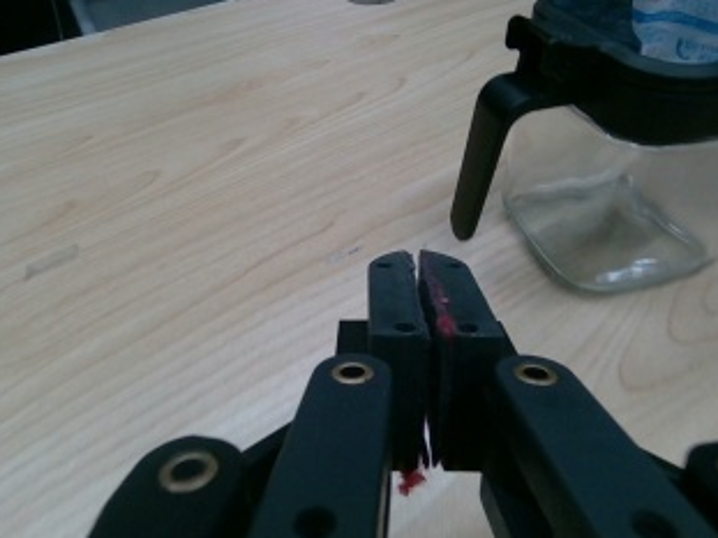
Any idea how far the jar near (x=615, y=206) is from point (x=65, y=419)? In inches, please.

Just about 9.2 in.

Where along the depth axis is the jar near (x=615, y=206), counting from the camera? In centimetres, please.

22.4 cm, roughly.

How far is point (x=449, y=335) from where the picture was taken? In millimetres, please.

79 mm or so.

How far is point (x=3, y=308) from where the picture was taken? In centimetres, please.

The depth is 19.8 cm.

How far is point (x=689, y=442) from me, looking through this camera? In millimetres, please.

147 mm from the camera.

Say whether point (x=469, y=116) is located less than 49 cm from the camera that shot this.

Yes.

